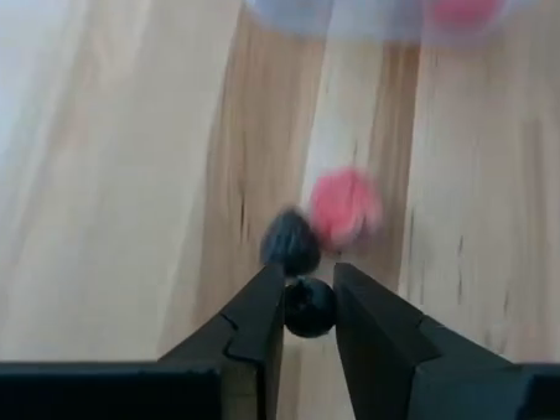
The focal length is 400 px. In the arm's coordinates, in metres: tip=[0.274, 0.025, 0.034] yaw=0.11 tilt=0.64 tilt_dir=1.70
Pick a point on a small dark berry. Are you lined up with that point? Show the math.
Small dark berry: at (310, 309)
Where the gripper would land if it went straight down: (316, 284)
Offset right in the picture ≈ -0.003 m
Offset up in the picture ≈ -0.008 m
Picture right, in the arm's axes = (cos(yaw), sin(yaw)) = (cos(0.11), sin(0.11)) = (0.994, 0.110)
Picture up, in the arm's axes = (-sin(yaw), cos(yaw)) = (-0.110, 0.994)
Move = offset right × picture right + offset up × picture up = -0.003 × (0.994, 0.110) + (-0.008) × (-0.110, 0.994) = (-0.002, -0.008) m
New position = tip + move = (0.274, 0.025) + (-0.002, -0.008) = (0.272, 0.017) m
Distance to move = √((-0.002)² + (-0.008)²) = 0.008 m
Lined up (within 0.02 m)? 0.008 < 0.02, so yes
